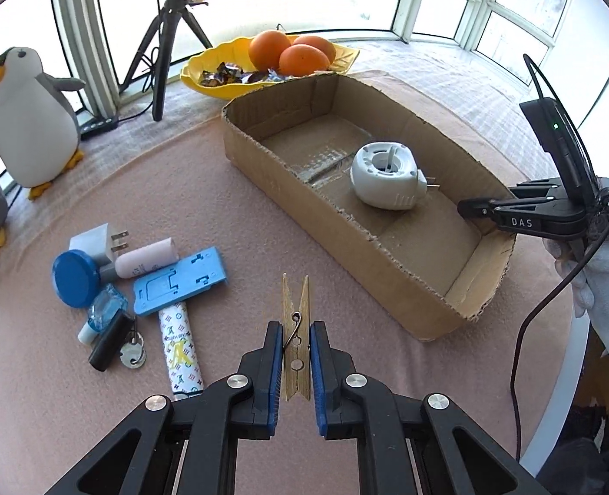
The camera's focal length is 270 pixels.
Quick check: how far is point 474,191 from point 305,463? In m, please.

Roughly 0.287 m.

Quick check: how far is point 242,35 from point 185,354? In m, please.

Roughly 0.558 m.

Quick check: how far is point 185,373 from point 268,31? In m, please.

Roughly 0.470 m.

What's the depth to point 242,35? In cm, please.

The camera is 40.1 cm from point 242,35.

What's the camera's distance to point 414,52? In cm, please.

Maybe 61.1 cm.

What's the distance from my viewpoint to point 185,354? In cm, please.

15.6 cm.

